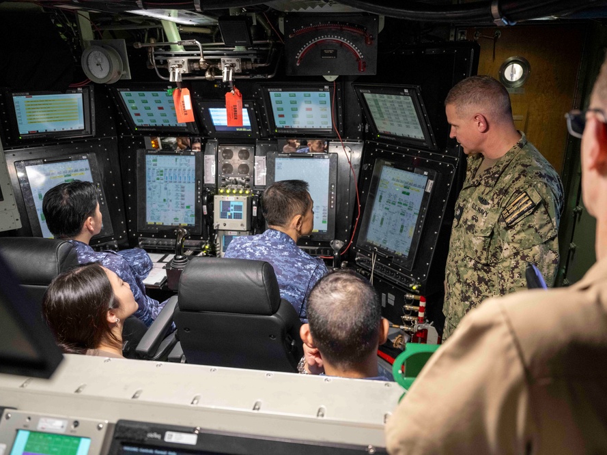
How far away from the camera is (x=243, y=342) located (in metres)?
2.01

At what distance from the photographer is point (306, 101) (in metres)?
3.43

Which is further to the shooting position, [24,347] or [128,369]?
[128,369]

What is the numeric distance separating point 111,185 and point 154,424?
3267 millimetres

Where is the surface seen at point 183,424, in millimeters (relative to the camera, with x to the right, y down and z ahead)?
(-219, 360, 929)

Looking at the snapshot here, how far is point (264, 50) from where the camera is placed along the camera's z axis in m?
3.27

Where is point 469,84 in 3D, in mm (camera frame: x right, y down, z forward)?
(773, -665, 2343)

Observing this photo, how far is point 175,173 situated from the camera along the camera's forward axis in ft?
12.7

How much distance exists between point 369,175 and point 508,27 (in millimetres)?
1298

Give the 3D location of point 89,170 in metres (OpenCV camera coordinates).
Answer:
(-1.58, -0.42, 3.77)

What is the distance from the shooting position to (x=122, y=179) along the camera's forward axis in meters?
3.98

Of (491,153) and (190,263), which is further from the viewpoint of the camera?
(491,153)

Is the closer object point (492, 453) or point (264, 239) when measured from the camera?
point (492, 453)

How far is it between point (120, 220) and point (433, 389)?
366 centimetres

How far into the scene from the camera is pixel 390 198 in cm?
326

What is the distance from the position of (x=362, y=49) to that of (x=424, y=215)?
104cm

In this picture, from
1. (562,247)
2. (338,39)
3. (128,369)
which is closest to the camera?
(128,369)

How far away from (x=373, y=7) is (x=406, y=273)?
1558mm

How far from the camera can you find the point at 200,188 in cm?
382

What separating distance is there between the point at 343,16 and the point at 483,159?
1153 mm

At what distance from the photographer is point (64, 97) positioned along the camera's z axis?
11.8 feet

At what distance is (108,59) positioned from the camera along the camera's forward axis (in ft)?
11.4

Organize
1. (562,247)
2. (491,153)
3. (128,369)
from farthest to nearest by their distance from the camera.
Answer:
1. (562,247)
2. (491,153)
3. (128,369)
